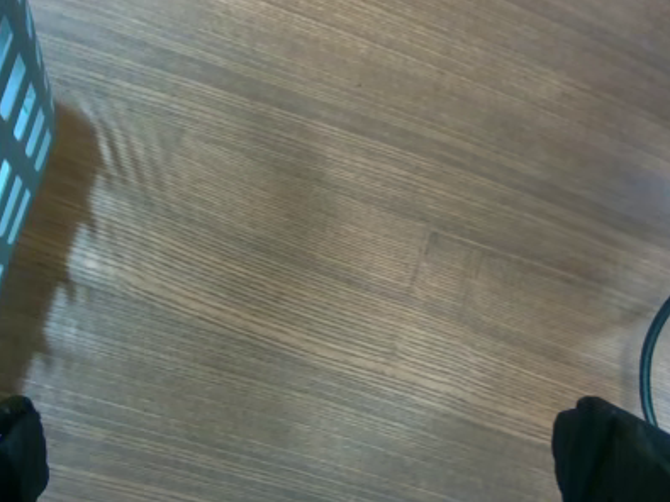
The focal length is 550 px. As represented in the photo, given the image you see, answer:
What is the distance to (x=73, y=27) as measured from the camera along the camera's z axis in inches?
12.41

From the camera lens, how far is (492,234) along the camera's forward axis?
0.361 metres

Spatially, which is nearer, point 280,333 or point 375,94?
point 280,333

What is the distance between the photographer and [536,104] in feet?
1.271

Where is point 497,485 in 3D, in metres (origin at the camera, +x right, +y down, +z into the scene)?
(0.096, 0.139, 0.334)

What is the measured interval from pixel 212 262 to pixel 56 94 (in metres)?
0.133

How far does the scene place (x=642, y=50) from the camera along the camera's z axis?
41.9 centimetres

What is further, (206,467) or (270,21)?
(270,21)

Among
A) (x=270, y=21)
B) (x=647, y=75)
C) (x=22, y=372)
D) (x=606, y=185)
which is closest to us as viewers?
(x=22, y=372)

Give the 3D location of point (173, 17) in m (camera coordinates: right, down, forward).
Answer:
(-0.100, -0.145, 0.332)

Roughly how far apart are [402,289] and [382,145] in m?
0.093

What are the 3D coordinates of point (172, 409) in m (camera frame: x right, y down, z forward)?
(-0.088, 0.085, 0.295)

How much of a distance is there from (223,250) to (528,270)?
0.196 metres

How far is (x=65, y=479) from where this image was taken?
276mm

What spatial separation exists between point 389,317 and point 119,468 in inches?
6.68

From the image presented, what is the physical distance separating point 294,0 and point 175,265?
0.622 ft

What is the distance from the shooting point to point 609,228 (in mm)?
385

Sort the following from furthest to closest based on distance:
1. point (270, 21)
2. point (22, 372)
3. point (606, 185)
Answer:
point (606, 185) → point (270, 21) → point (22, 372)

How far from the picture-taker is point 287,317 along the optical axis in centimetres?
31.9

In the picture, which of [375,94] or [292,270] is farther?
[375,94]

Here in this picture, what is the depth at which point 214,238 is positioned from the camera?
31.6 cm

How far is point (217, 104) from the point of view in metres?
0.330

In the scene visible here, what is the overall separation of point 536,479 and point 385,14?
312 mm
